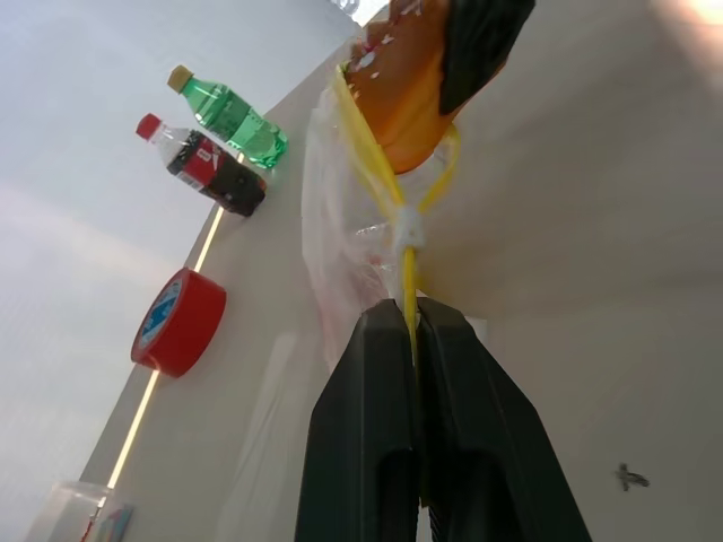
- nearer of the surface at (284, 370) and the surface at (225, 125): The surface at (284, 370).
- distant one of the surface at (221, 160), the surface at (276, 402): The surface at (221, 160).
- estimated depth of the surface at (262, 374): 12.6 inches.
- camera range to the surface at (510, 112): 9.7 inches.
